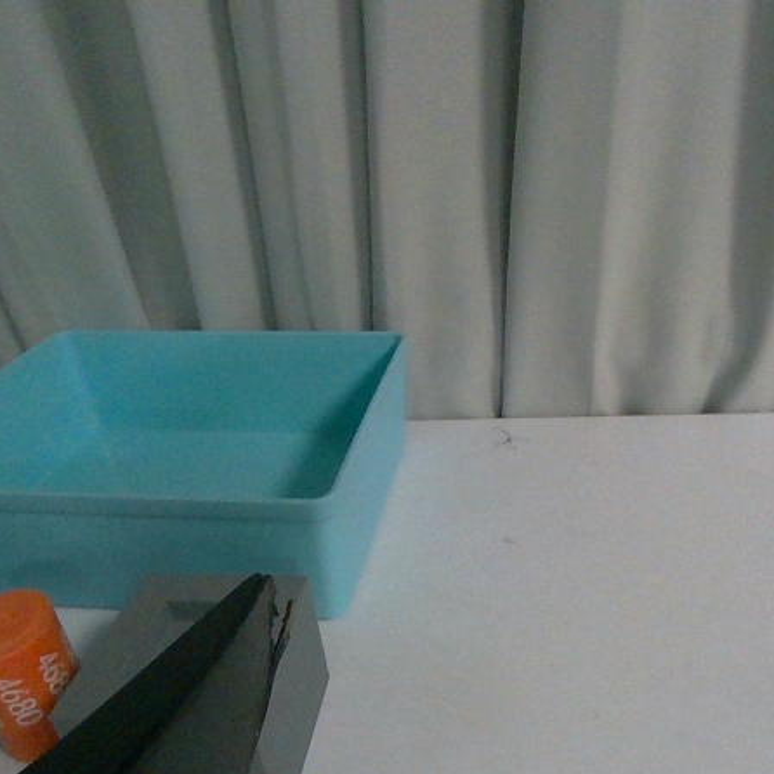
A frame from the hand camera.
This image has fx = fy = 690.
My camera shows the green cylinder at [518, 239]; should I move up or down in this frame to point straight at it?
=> Not in view
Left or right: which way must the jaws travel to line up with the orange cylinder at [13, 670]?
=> Left
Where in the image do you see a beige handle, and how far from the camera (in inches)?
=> No beige handle in this image
